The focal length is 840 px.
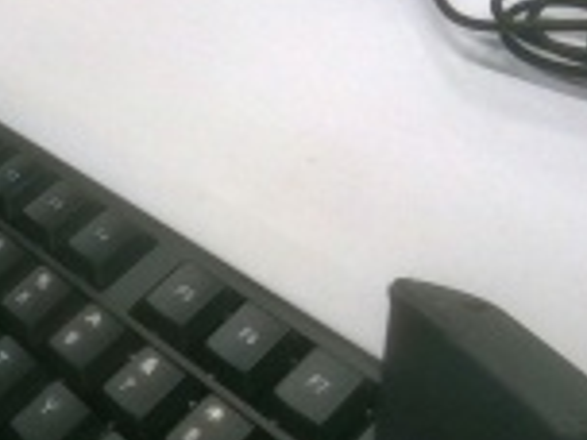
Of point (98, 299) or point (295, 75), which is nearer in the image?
point (98, 299)

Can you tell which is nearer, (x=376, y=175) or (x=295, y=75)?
(x=376, y=175)

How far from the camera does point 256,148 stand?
253 mm

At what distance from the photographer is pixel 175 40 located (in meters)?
0.294

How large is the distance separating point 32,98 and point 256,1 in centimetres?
8.6

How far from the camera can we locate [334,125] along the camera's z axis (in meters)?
0.258

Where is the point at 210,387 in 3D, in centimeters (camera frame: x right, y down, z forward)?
(-1.7, 3.5, 17.4)

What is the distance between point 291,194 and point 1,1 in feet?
0.536

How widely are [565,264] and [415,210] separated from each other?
3.8 centimetres

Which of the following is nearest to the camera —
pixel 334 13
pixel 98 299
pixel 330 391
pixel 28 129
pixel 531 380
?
pixel 531 380

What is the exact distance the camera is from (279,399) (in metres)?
0.168

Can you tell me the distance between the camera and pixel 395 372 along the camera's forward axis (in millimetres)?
101

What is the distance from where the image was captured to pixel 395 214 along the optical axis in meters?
0.231

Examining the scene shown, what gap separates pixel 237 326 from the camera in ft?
0.593

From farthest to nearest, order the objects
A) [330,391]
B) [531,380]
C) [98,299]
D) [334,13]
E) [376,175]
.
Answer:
[334,13]
[376,175]
[98,299]
[330,391]
[531,380]

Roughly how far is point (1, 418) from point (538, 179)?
0.488 ft

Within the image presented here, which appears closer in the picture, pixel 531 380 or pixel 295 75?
pixel 531 380

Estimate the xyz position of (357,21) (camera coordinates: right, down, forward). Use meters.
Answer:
(0.019, -0.064, 0.291)

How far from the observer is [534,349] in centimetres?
8.8

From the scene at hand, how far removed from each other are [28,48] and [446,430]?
0.828 feet

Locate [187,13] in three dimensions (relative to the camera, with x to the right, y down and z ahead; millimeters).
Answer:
(-39, -74, 305)

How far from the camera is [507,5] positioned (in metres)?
0.283
